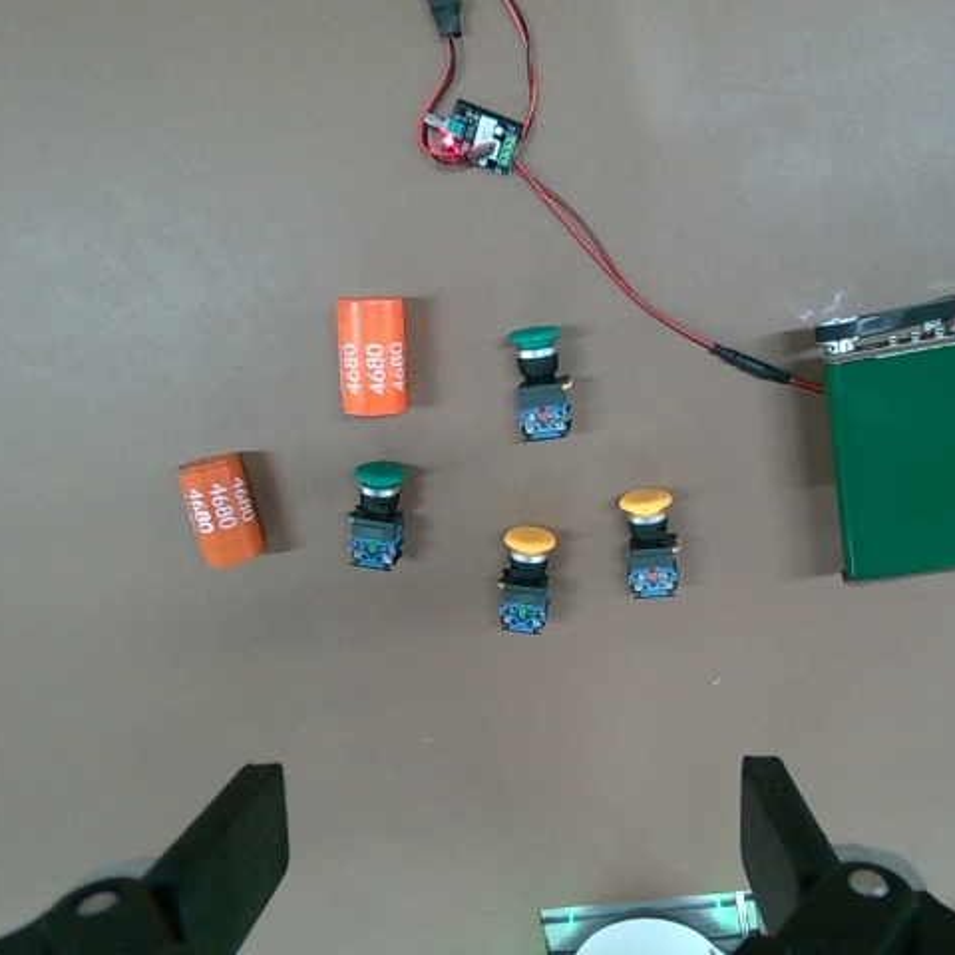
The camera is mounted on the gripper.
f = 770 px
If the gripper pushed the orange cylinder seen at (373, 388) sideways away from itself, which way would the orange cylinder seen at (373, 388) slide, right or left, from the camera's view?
Left.
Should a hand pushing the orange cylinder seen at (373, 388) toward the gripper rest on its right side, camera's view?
No.
